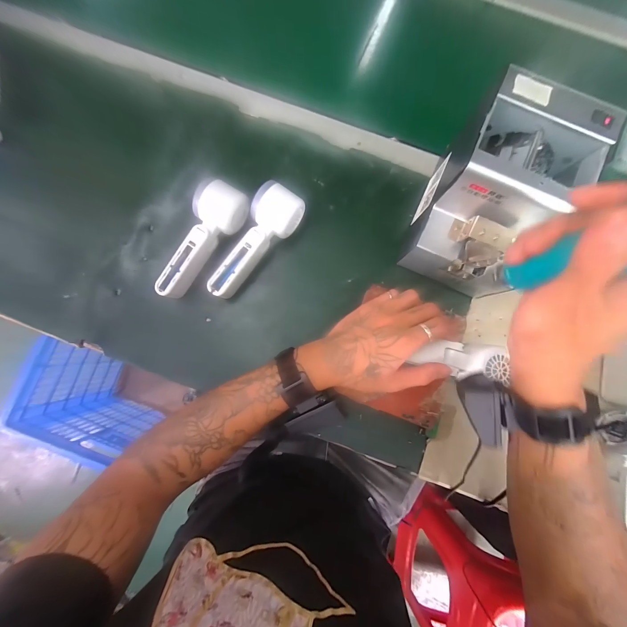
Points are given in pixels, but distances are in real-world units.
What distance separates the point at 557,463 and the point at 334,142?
0.448m

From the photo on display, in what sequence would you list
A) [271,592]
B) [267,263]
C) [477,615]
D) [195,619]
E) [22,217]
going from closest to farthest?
[195,619]
[271,592]
[267,263]
[22,217]
[477,615]

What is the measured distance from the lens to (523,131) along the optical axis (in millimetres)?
281

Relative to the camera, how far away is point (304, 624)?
212mm

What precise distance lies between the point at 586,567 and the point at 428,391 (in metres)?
0.176

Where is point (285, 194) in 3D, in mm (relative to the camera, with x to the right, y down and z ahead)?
(-36, -151, 342)

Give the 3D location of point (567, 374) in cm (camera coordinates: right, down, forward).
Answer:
(18.0, 4.3, 19.1)

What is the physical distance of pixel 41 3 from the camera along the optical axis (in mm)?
496

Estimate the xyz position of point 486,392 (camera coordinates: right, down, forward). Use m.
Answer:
(0.152, 0.069, 0.237)

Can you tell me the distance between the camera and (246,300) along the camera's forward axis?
38.4 cm

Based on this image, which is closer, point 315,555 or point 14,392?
point 315,555

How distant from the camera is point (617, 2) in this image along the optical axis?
77.5 cm

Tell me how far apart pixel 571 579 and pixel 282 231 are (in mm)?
432

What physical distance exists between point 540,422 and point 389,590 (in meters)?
0.315

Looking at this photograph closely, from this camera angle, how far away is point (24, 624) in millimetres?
172

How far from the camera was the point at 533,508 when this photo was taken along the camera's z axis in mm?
242

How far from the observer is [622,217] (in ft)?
0.441

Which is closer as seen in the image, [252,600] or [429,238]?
[252,600]

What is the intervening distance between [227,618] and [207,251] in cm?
36.0

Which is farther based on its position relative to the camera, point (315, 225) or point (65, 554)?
point (315, 225)

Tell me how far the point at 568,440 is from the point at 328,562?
0.350 meters

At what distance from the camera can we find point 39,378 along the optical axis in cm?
64.7

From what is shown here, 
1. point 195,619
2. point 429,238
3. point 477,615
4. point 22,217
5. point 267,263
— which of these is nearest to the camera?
point 195,619
